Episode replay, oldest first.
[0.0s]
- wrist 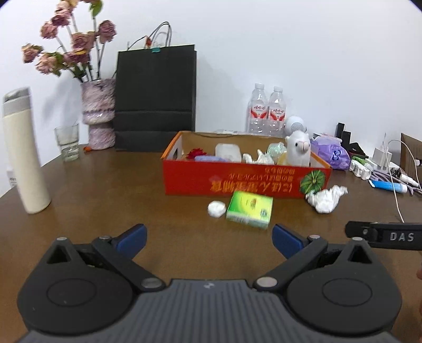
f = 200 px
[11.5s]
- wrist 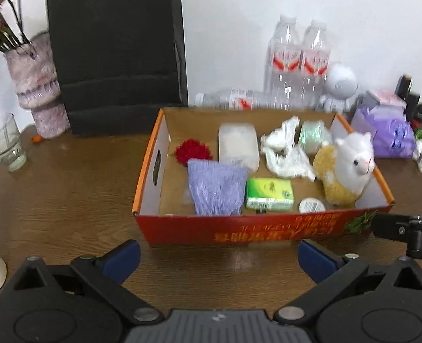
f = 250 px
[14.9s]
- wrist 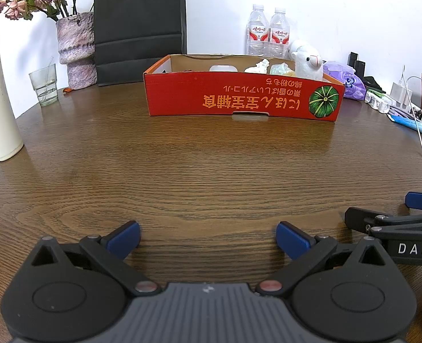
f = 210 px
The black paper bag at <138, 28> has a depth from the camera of 43.6 cm.
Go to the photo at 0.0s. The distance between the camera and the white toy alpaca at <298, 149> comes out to 36.5 cm.
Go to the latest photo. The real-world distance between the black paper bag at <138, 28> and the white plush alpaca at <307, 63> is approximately 41.6 cm.
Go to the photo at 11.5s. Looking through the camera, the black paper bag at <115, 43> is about 37.0 cm away.
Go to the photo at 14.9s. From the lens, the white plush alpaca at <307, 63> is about 30.2 cm away.
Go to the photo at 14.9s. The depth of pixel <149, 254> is 14.0 cm.
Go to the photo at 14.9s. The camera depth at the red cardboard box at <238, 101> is 30.8 cm.
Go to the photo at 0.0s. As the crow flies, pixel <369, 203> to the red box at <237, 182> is 33.6 cm.
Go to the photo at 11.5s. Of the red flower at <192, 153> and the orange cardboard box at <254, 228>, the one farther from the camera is the red flower.
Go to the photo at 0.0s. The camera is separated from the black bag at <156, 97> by 52.8 cm.
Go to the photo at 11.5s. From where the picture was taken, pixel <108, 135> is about 49.1 cm away.
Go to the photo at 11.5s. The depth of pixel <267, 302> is 25.0 cm.
